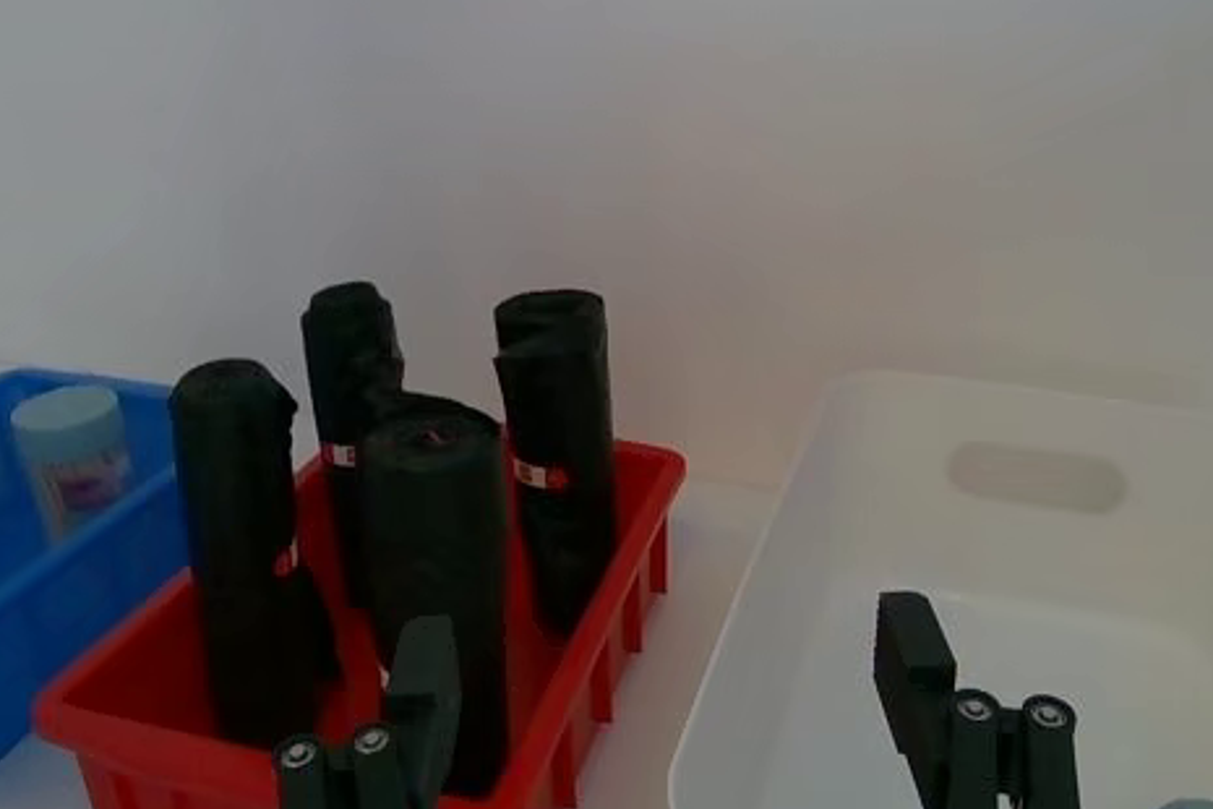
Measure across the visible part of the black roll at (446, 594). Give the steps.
Physical span ≈ 4.3 cm
Opposite edges: (373, 598), (505, 592)
Span in pixels = √((505 - 373)² + (598 - 592)²) = 132 px
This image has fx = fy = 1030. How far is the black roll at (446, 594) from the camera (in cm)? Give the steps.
Distance from the camera = focal length · physical span / span in pixels = 1030 · 4.3 / 132 = 33.6 cm
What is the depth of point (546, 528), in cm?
45.6
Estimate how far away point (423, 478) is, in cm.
31.5
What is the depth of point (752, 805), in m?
0.382
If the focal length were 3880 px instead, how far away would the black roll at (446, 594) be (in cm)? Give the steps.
Distance from the camera = focal length · physical span / span in pixels = 3880 · 4.3 / 132 = 126.4 cm
